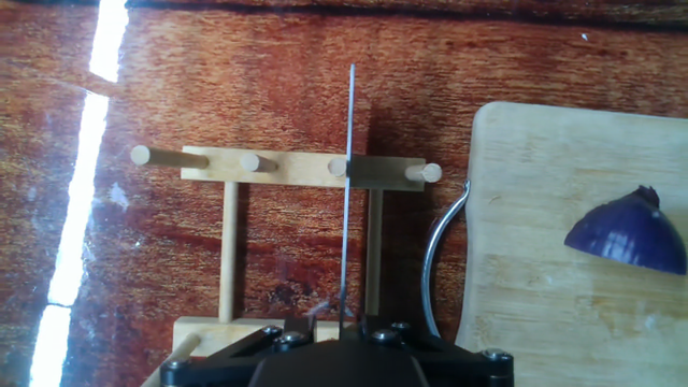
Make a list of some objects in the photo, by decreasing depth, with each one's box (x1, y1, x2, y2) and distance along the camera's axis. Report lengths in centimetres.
wooden cutting board: [456, 102, 688, 387], 31.2 cm
wooden rack: [131, 145, 442, 356], 30.4 cm
purple onion piece: [564, 186, 687, 275], 29.0 cm

